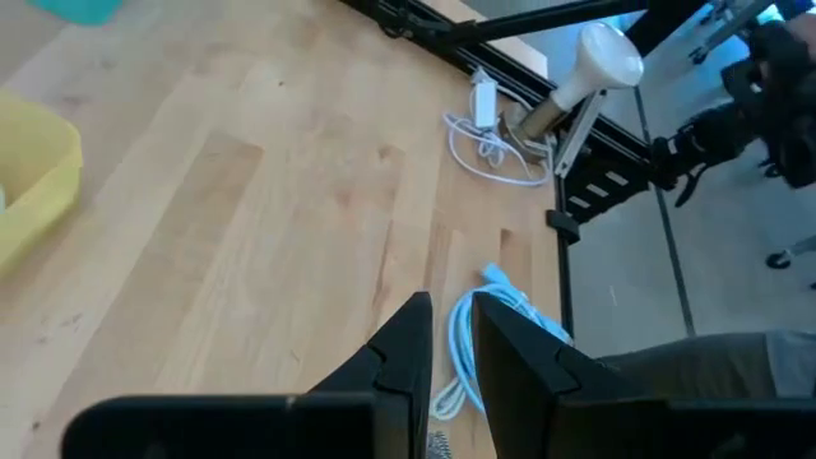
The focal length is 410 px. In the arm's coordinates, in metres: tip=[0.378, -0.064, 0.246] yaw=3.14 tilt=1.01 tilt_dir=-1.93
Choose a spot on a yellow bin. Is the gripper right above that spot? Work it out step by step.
Yellow bin: pixel (41, 152)
Spot straight below the gripper: (261, 422)
Offset right in the picture ≈ -0.178 m
Offset up in the picture ≈ 0.152 m
Picture right, in the arm's axes = (cos(yaw), sin(yaw)) = (cos(3.14), sin(3.14)) = (-1.000, 0.002)
Picture up, in the arm's axes = (-sin(yaw), cos(yaw)) = (-0.002, -1.000)
Move = offset right · picture right + offset up · picture up = -0.178 · (-1.000, 0.002) + 0.152 · (-0.002, -1.000) = (0.178, -0.152) m
Goal = tip + move = (0.378, -0.064) + (0.178, -0.152) = (0.556, -0.216) m
Distance to move = √(0.178² + (-0.152)²) = 0.234 m
Lined up (within 0.02 m)? 0.234 ≥ 0.02, so no
